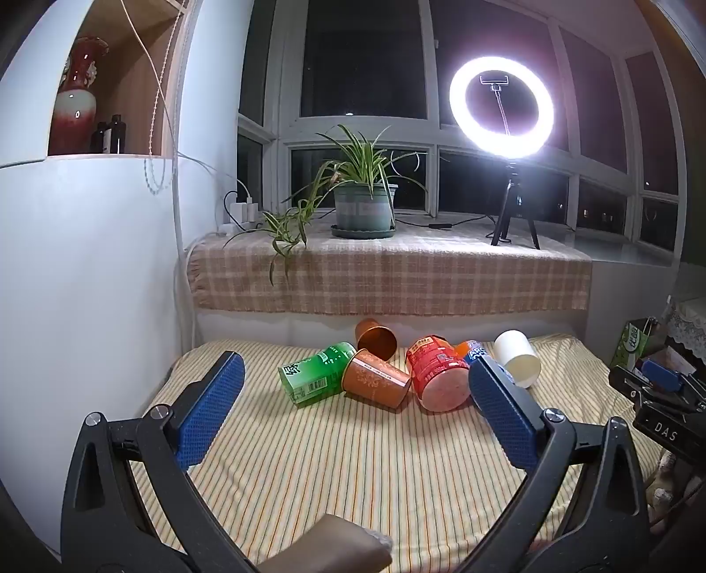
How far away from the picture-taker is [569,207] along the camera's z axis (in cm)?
113.5

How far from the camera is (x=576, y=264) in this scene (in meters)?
0.464

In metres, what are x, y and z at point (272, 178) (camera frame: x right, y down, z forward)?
(-0.351, -0.435, 1.087)

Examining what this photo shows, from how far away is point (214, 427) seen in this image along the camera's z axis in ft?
0.248

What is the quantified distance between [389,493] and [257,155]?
1.185 m

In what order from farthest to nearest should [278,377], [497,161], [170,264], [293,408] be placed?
[497,161], [170,264], [278,377], [293,408]

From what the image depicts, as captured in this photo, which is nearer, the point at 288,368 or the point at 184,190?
the point at 288,368

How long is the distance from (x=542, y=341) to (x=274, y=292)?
0.568 metres

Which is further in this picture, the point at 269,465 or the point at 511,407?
the point at 269,465

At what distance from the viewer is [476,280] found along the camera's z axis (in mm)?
483

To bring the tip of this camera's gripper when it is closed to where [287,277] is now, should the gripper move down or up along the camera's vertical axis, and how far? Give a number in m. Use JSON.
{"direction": "up", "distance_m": 0.039}

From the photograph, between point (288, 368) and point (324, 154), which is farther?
point (324, 154)

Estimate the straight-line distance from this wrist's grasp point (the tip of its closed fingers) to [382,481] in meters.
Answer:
0.216

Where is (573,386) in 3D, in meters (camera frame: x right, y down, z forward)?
(0.381, 0.187, 0.328)

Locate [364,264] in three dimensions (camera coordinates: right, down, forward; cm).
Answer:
(1.9, -2.6, 48.2)

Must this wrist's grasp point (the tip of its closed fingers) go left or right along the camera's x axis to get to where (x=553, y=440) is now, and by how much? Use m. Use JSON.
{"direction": "right", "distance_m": 0.055}

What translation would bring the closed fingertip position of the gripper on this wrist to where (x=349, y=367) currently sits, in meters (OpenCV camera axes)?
(-0.006, 0.087, 0.228)

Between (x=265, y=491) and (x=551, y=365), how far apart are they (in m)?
0.504

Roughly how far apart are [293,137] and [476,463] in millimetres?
1247

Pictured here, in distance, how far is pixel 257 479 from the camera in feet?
0.747

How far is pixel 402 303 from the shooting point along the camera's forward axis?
501 millimetres

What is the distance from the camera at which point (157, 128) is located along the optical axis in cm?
34.5

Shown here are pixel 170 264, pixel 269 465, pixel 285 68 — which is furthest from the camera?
pixel 285 68

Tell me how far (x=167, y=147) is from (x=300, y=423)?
540 mm

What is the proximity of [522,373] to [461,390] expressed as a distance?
121 millimetres

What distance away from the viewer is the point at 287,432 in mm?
304

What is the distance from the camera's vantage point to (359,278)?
0.489 meters
